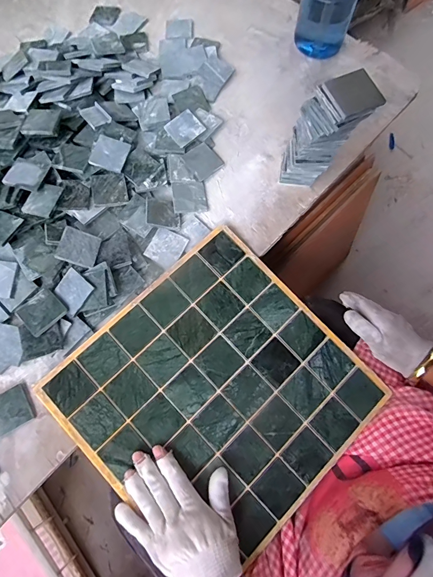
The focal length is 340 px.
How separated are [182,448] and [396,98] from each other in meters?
0.620

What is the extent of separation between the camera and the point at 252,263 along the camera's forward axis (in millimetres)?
467

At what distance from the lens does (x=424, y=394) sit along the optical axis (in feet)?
1.388

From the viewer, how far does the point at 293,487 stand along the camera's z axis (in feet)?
1.330

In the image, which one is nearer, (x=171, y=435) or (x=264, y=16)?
(x=171, y=435)

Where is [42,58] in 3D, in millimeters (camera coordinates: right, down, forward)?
(-279, -368, 538)

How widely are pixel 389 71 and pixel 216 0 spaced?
342 millimetres

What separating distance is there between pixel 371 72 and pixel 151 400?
2.095ft

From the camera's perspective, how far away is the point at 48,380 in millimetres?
423

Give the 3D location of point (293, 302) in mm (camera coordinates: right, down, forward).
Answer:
(105, 19, 460)

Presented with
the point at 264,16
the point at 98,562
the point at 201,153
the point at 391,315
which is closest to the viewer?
the point at 391,315

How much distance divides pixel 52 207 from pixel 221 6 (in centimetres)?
49.5

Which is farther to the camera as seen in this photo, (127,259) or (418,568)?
(127,259)

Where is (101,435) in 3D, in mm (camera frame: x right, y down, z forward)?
(-141, 181, 413)

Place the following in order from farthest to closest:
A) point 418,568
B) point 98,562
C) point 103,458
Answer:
point 98,562, point 103,458, point 418,568

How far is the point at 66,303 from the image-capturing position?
0.444m

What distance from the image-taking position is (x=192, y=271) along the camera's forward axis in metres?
0.460

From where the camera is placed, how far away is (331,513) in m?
0.382

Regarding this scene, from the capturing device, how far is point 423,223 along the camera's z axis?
1.030 metres

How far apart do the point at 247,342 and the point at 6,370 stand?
0.319m

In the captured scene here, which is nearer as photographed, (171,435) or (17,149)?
(171,435)

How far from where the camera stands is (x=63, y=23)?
628 mm

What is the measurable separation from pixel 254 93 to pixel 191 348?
1.410 feet
